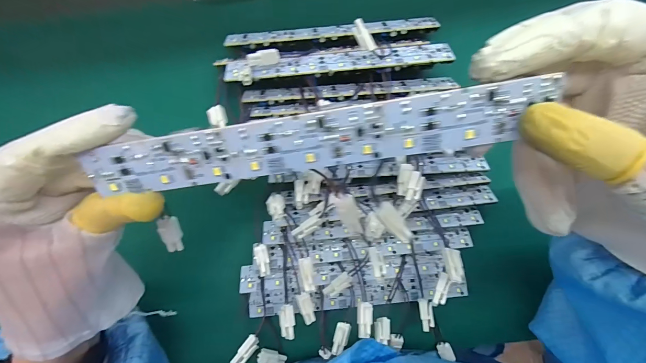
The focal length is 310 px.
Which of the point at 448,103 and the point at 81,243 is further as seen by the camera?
the point at 81,243

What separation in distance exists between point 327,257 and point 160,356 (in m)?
0.157

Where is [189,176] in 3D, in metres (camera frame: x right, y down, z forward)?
(-0.058, -0.002, 0.135)

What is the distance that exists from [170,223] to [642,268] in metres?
0.250

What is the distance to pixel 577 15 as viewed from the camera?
0.347 ft

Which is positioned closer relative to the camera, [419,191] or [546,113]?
[546,113]

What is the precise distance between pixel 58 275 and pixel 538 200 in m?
0.220

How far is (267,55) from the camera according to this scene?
252 millimetres

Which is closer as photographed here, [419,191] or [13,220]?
[13,220]

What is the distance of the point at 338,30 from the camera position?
11.31 inches

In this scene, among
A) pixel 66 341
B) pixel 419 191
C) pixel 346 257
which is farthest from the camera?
pixel 346 257

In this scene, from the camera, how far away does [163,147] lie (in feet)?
0.420

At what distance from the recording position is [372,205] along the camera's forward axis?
282mm

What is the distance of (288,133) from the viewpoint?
125 millimetres

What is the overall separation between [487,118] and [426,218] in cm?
17.0

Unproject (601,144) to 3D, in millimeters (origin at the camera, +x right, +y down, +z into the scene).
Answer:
(94, -12, 106)

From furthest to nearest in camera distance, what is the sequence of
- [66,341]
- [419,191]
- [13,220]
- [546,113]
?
1. [419,191]
2. [66,341]
3. [13,220]
4. [546,113]

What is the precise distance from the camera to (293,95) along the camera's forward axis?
27.8cm

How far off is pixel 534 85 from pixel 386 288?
211 mm

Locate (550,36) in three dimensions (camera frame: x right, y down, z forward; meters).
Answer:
(0.077, -0.049, 0.106)

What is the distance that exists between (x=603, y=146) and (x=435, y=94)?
0.058 metres

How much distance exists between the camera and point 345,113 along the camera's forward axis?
12.1 cm

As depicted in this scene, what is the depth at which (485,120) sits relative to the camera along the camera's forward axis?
4.76 inches
